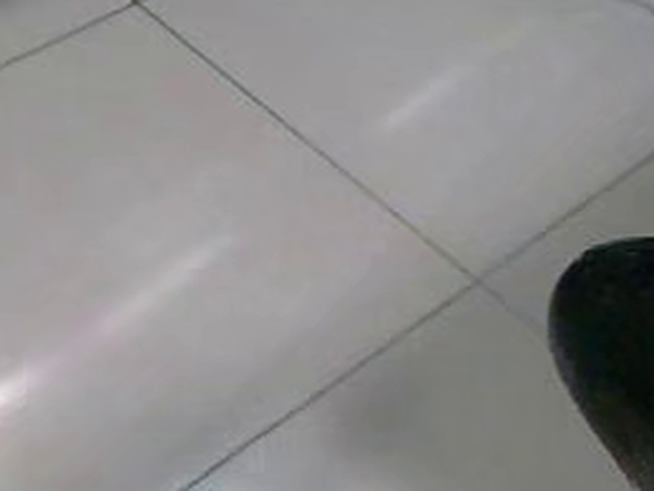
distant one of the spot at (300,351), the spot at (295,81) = spot at (295,81)
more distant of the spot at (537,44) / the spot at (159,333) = spot at (537,44)
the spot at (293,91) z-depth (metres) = 1.09
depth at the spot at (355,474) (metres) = 0.82
